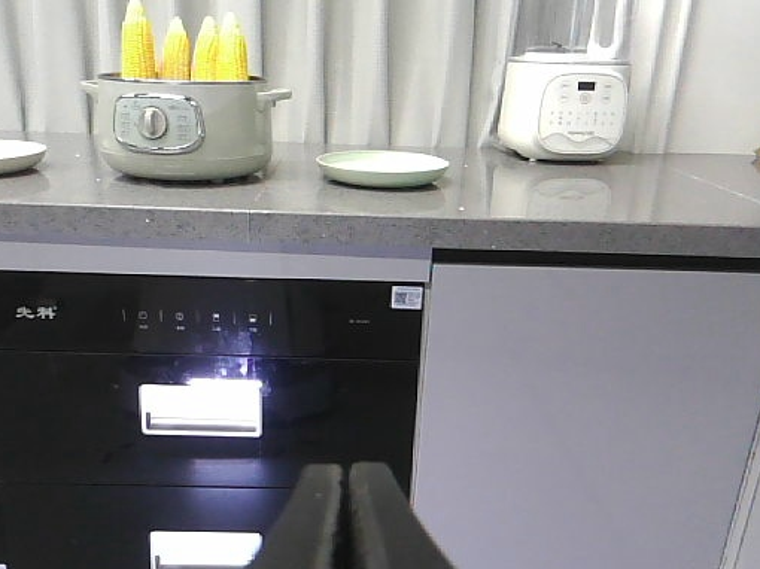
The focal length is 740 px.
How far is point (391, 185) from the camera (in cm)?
103.9
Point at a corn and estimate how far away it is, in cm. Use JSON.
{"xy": [137, 58], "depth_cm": 106.5}
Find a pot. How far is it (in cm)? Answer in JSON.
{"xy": [172, 130], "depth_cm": 96.9}
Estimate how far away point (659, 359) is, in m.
0.98
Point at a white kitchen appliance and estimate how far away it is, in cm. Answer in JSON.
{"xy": [568, 67], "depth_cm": 124.7}
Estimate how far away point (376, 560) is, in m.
0.09
